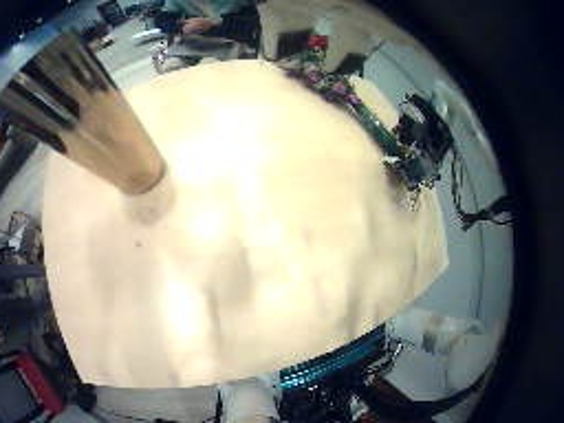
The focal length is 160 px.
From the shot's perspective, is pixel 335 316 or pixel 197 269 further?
pixel 335 316

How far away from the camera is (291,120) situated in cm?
37.6

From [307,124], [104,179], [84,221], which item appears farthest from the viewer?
[307,124]

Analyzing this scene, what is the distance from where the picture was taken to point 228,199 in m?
0.276

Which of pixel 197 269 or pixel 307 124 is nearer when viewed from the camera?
pixel 197 269

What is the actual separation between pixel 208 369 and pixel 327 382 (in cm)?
34.1

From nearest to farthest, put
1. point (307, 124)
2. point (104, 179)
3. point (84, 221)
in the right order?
point (104, 179) → point (84, 221) → point (307, 124)

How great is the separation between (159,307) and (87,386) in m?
1.551

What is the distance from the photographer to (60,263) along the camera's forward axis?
116mm

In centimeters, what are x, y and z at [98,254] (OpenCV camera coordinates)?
(-32.2, 5.7, 16.4)

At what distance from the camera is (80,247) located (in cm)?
15.0

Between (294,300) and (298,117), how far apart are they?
0.383 meters

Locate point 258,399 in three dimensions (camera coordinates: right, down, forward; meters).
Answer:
(0.000, 0.308, 0.166)

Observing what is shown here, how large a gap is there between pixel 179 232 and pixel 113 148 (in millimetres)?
162

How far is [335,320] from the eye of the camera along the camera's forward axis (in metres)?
0.287

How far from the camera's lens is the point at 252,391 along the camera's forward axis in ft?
0.600

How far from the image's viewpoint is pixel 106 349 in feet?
0.361

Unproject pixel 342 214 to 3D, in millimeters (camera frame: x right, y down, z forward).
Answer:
(120, 3, 345)

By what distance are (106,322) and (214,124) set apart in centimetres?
45.7

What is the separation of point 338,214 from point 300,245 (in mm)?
103

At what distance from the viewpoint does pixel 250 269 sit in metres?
0.255

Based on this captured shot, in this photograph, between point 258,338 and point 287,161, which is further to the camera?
point 287,161

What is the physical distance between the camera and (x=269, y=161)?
323mm
